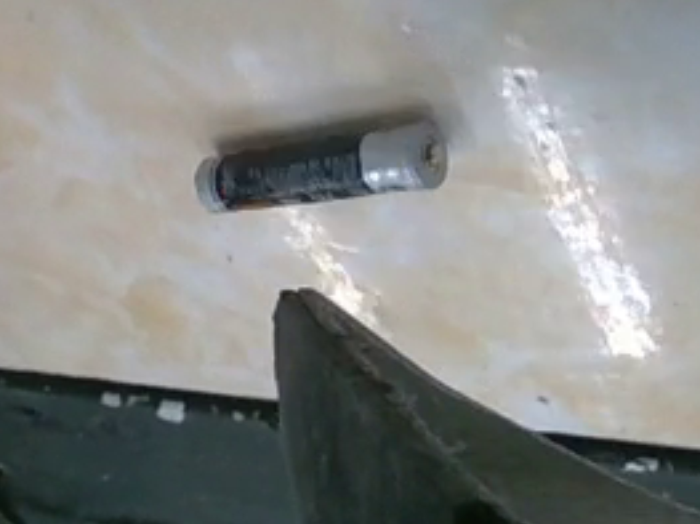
**Question:** Which is the closer of the two, pixel (347, 211) or pixel (536, 41)? Reply in plain English.
**Answer:** For pixel (347, 211) versus pixel (536, 41), closer to the camera is pixel (536, 41).

**Question:** What's the distance from my viewpoint to pixel (227, 57)? Reply in plain English.
**Answer:** In camera coordinates, pixel (227, 57) has a depth of 0.179 metres.

**Question:** Roughly how far is pixel (613, 275) from pixel (536, 41) in the actual scene? Reply in plain English.
**Answer:** A straight line from pixel (613, 275) to pixel (536, 41) would be 0.047 metres long.

**Question:** Quick one: pixel (379, 232) nearer the lens than pixel (43, 520)? Reply YES or NO.
**Answer:** YES

**Question:** What is the depth value of pixel (613, 275)? Reply in plain English.
**Answer:** The range from the camera to pixel (613, 275) is 0.190 metres.

**Question:** I want to know how far pixel (331, 121) is from the camera. Reply in plain English.
**Answer:** The camera sees pixel (331, 121) at a depth of 0.183 metres.

